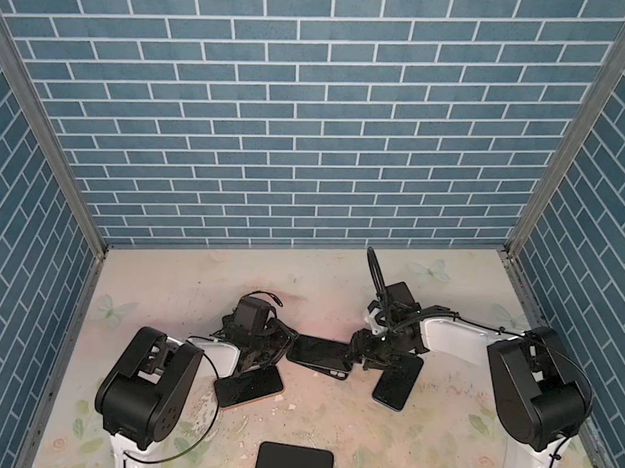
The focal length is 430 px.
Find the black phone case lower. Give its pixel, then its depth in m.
(278, 462), 0.854 m
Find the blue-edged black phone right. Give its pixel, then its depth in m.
(392, 391), 0.967 m
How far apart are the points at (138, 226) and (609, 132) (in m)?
1.14
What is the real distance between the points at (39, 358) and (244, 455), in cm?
51.7
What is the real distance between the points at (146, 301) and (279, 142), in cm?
51.9
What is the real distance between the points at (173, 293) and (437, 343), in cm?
69.6
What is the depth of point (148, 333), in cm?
58.4
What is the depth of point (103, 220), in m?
1.20
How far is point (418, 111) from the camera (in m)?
0.96
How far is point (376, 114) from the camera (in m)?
0.97
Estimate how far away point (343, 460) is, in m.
0.86
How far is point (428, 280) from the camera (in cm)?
117.7
